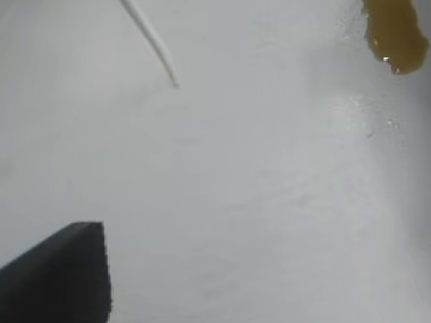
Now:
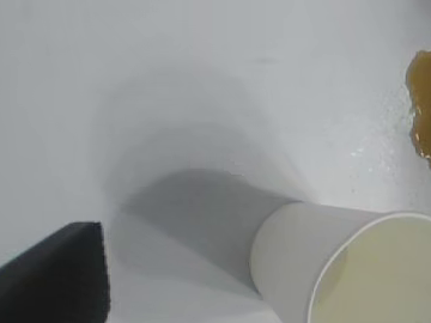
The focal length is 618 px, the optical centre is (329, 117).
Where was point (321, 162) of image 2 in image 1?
[268, 79]
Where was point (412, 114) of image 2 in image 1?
[365, 15]
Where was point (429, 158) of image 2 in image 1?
[389, 61]
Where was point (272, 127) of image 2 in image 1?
[205, 47]
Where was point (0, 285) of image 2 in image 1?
on the gripper
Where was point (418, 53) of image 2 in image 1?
out of view
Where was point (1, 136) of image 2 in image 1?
out of view
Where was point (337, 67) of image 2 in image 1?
out of view
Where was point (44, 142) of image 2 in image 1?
out of view
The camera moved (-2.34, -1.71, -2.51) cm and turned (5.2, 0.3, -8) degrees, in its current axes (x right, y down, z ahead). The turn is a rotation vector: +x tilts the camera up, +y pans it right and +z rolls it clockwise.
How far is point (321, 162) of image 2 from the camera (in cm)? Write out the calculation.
In image 1: (268, 79)
Lens distortion: small
With the camera's turn undone = (268, 79) rotated by (-5.2, -0.3, 8) degrees = (267, 127)
Shift in x = 267 - 321 = -54 px
Pixels from centre = 267 - 329 = -62 px
Depth = (focal length × move right - pixels from centre × move ahead) / shift = (618 × (-2.34) - (-62) × (-2.51)) / (-54) = (-1446.12 - 155.62) / (-54) = -1601.74 / (-54) = 29.7 cm
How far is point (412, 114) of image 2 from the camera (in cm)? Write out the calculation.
In image 1: (365, 15)
Lens distortion: small
With the camera's turn undone = (365, 15) rotated by (-5.2, -0.3, 8) degrees = (371, 77)
Shift in x = 371 - 412 = -41 px
Pixels from centre = 371 - 329 = 42 px
Depth = (focal length × move right - pixels from centre × move ahead) / shift = (618 × (-2.34) - 42 × (-2.51)) / (-41) = (-1446.12 - (-105.42)) / (-41) = -1340.7 / (-41) = 32.7 cm
